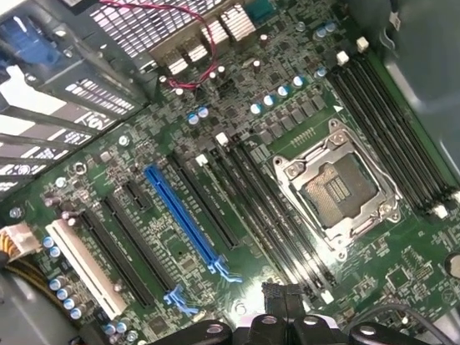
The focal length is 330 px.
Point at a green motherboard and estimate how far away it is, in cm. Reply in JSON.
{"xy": [215, 164], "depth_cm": 26.9}
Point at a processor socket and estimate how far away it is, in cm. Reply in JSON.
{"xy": [336, 185], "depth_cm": 27.6}
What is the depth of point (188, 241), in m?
0.269
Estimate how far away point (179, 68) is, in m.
0.252
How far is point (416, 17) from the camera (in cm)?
22.0
